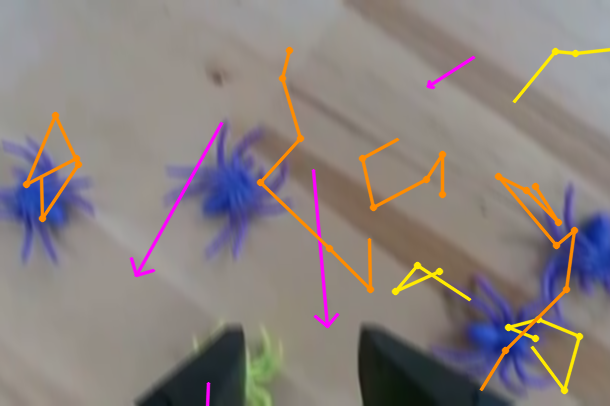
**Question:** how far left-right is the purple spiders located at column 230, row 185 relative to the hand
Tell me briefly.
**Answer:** 19 mm to the left.

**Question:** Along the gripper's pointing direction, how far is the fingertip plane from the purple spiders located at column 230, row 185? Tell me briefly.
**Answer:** Looks like 34 mm.

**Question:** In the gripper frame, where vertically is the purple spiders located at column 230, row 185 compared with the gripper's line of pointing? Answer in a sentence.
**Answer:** I'd say 29 mm up.

